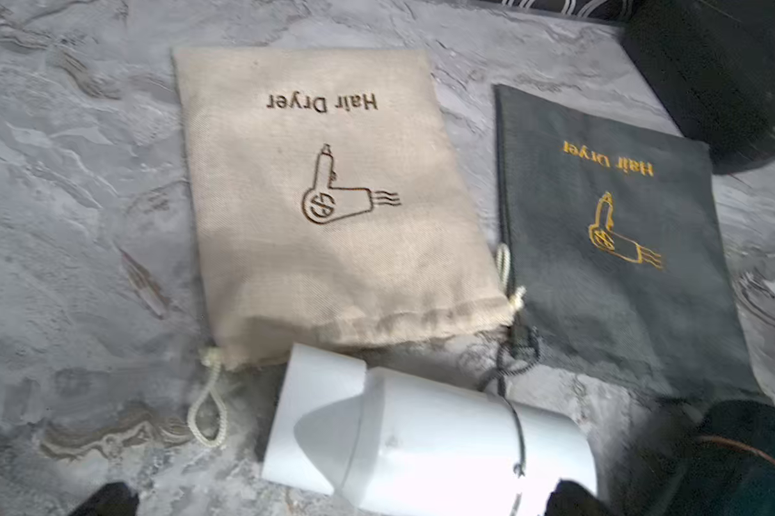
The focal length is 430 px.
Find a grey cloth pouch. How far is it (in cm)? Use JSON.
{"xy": [611, 229], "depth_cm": 37.1}
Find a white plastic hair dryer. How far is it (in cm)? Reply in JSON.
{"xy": [449, 458], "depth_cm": 19.9}
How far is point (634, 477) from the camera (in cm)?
28.4
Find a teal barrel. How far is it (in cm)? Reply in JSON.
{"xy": [739, 514], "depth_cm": 22.5}
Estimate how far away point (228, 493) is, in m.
0.23
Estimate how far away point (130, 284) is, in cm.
26.5
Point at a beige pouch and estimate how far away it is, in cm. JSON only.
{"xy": [342, 245], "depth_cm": 30.3}
